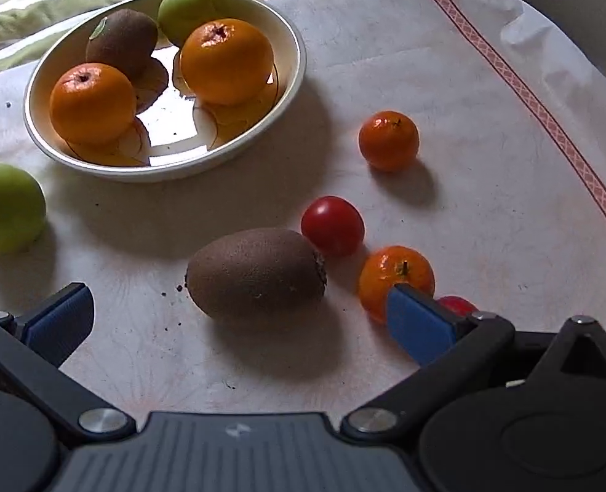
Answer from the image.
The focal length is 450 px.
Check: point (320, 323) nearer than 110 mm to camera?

no

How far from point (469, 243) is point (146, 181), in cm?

19.3 cm

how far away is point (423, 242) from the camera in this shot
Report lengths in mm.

255 mm

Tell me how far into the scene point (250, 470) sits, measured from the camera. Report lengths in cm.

5.2 cm

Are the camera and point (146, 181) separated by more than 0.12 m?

yes

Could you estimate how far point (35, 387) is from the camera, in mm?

62 mm

